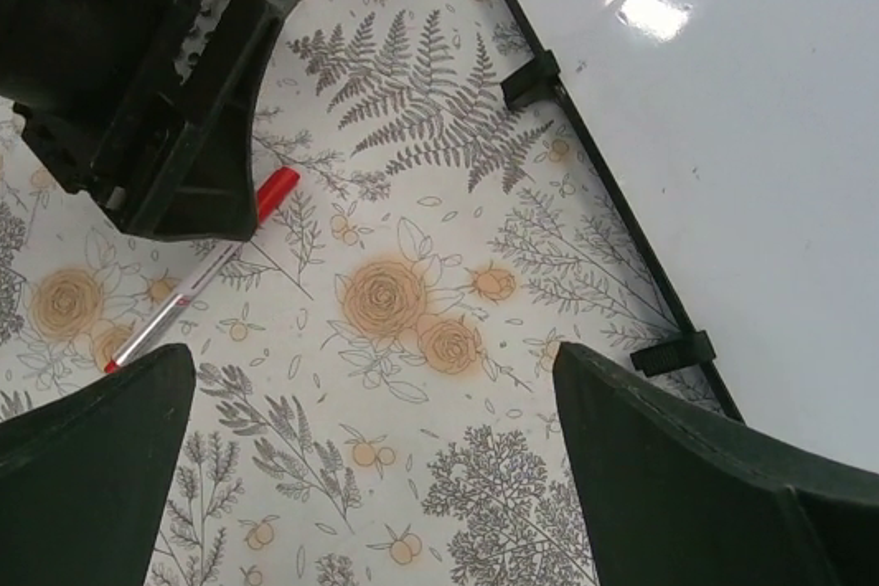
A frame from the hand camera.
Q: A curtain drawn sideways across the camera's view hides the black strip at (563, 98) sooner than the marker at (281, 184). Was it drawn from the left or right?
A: right
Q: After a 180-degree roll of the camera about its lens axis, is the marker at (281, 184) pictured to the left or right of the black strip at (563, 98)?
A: right
